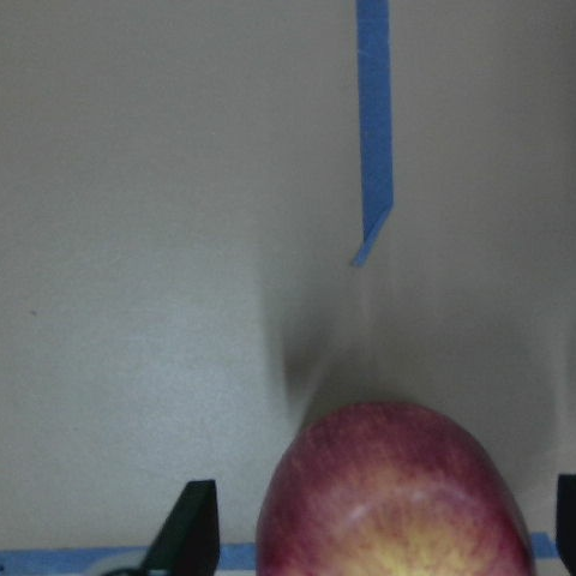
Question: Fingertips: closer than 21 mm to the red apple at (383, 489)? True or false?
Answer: False

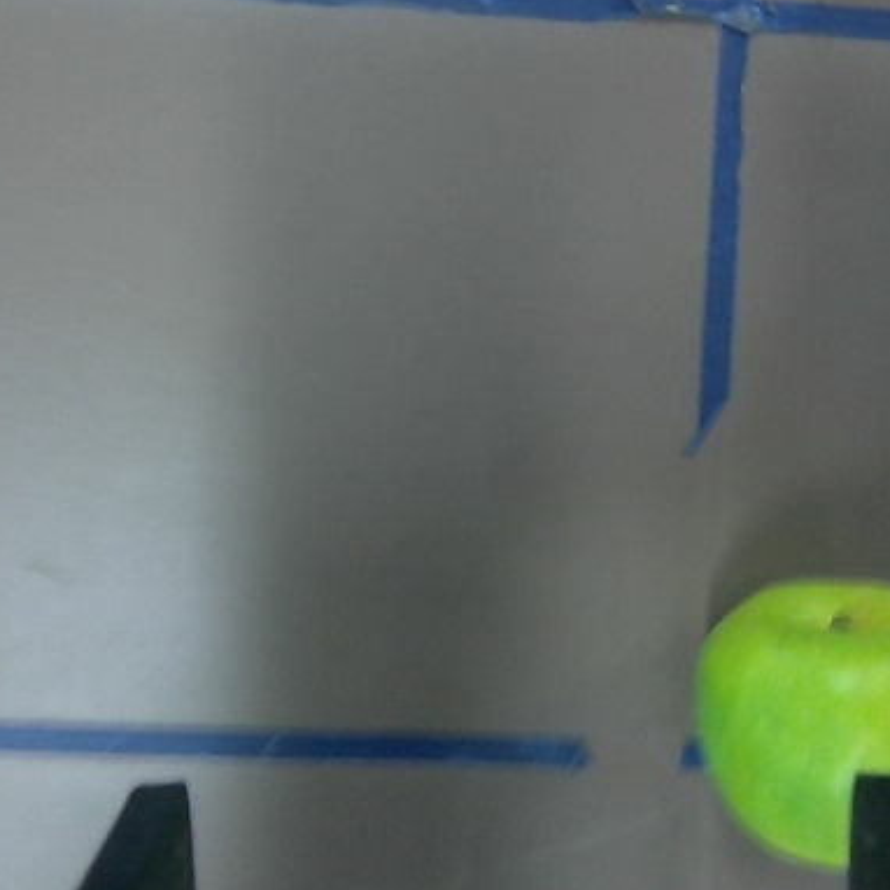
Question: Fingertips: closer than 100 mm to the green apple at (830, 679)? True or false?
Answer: False

